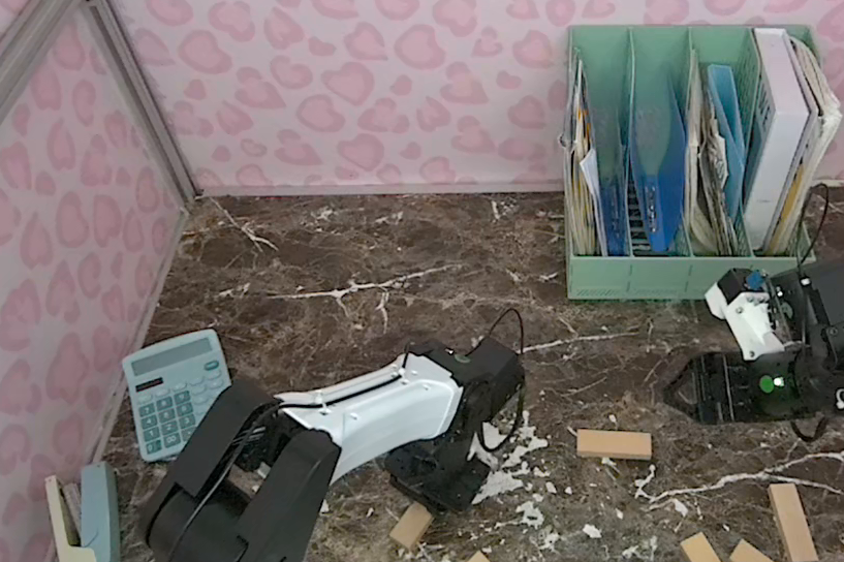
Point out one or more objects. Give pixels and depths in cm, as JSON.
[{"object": "wooden block right upright", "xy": [793, 524], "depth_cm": 88.4}, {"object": "blue plastic folders", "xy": [649, 200], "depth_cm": 118.5}, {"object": "white thick binder", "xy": [777, 206], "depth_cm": 106.3}, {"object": "clear sleeve printed paper", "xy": [589, 53], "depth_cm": 106.6}]
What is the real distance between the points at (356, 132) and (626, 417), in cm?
59.1
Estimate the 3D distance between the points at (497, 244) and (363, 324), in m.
0.23
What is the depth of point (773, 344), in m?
0.74
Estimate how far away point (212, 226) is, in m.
1.20
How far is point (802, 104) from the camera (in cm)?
95.9
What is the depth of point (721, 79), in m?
1.01
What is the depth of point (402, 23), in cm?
105.7
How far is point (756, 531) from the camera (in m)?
0.89
